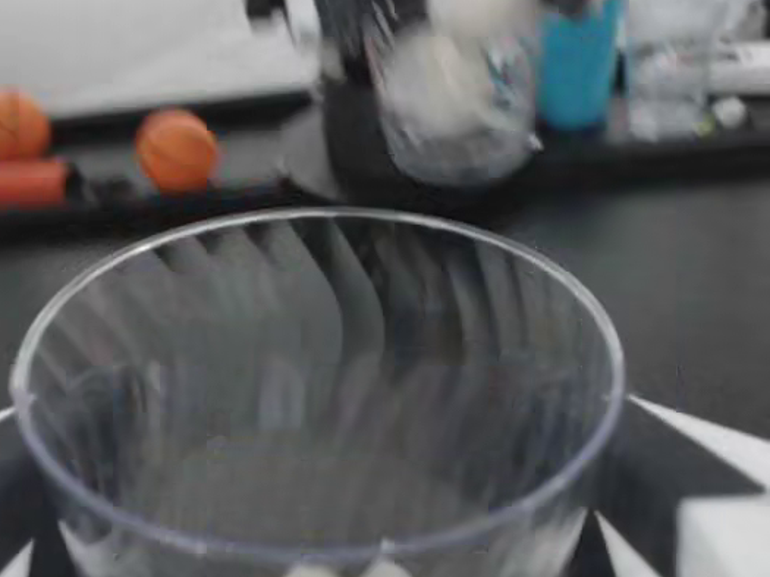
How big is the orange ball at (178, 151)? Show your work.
Real size ≈ 6.5 cm
Endpoints: (137, 151), (219, 151)
Size in pixels = 219 - 137 = 82 px
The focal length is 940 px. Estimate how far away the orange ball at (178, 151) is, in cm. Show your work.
Depth = focal length * real size / size in pixels = 940 * 6.5 / 82 = 74.5 cm
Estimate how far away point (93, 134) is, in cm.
86.4
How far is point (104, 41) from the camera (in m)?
0.933
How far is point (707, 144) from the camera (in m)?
0.683
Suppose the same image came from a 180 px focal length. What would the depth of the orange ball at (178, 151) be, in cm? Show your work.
Depth = focal length * real size / size in pixels = 180 * 6.5 / 82 = 14.3 cm
